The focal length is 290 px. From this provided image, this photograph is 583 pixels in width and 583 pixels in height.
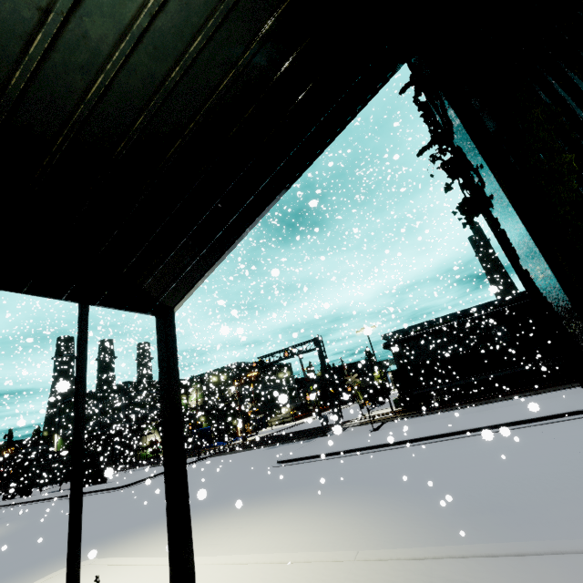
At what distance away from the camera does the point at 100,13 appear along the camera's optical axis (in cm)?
260

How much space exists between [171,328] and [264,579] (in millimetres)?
5272

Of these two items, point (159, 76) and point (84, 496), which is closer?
point (159, 76)

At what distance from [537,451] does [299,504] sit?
8502 millimetres

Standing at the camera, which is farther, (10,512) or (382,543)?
(10,512)

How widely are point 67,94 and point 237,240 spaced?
10.2ft

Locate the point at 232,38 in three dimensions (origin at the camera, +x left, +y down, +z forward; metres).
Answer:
(0.66, -2.82, 3.25)

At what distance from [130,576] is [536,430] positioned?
51.4 ft

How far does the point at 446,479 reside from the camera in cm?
947

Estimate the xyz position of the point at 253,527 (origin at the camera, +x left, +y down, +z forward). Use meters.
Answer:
(1.21, 7.58, 9.34)

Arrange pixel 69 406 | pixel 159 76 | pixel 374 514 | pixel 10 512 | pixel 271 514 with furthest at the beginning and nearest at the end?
pixel 69 406 → pixel 10 512 → pixel 271 514 → pixel 374 514 → pixel 159 76

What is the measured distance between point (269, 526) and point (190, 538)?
5.90 m

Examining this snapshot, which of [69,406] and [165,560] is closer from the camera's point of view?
[165,560]

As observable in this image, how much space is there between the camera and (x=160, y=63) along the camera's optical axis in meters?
3.07

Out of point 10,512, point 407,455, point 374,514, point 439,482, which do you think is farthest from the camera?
point 10,512

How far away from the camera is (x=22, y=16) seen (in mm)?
2385

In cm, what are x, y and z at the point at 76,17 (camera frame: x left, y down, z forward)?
(188, -239, 254)

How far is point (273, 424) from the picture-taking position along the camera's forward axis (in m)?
65.9

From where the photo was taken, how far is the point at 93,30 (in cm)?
265

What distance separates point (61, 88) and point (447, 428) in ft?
64.6

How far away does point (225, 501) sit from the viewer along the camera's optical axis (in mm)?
13297

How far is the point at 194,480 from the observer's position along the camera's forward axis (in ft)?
68.5

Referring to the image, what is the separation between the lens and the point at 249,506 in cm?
1165
